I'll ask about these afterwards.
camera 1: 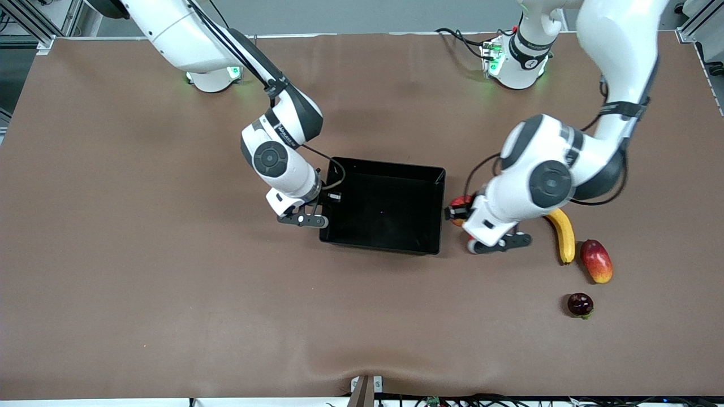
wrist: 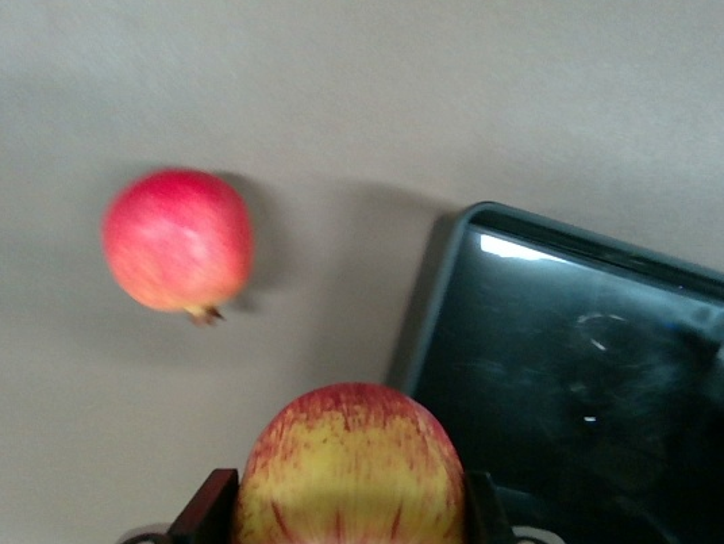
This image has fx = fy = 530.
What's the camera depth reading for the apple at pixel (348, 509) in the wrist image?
0.123 metres
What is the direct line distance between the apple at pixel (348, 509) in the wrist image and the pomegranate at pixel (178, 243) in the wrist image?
0.179 metres
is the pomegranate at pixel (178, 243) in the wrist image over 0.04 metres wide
yes
